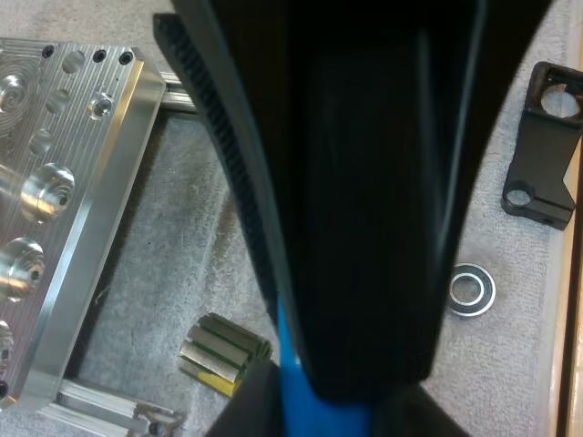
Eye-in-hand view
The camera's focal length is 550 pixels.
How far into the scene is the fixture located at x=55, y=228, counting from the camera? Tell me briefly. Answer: 337 millimetres, roughly.
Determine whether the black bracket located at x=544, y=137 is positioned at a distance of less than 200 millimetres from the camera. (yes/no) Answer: no
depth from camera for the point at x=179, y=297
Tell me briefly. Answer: Close to 362 millimetres.
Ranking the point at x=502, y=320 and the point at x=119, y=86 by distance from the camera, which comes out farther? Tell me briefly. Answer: The point at x=119, y=86 is further.
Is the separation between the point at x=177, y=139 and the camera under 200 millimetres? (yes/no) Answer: no
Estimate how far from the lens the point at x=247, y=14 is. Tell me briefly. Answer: The depth is 61 millimetres.
